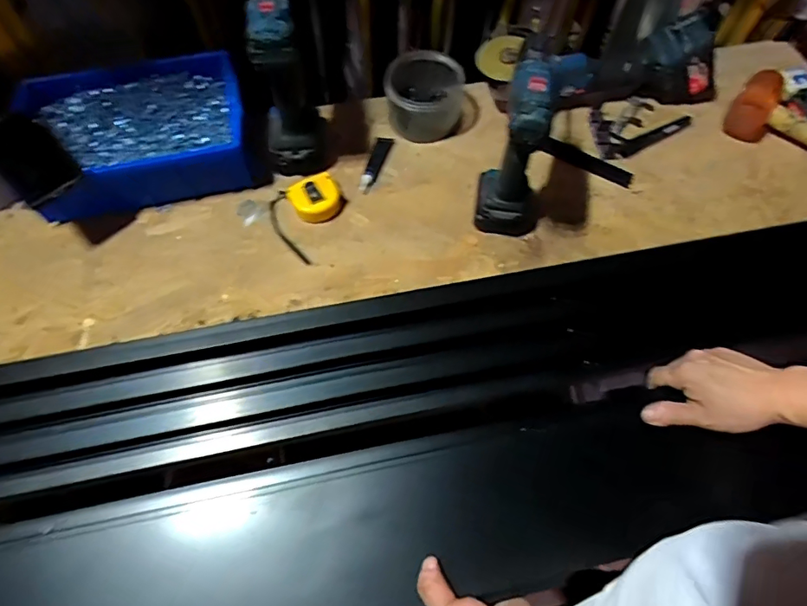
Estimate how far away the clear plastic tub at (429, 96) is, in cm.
74.8
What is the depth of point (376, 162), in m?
0.719
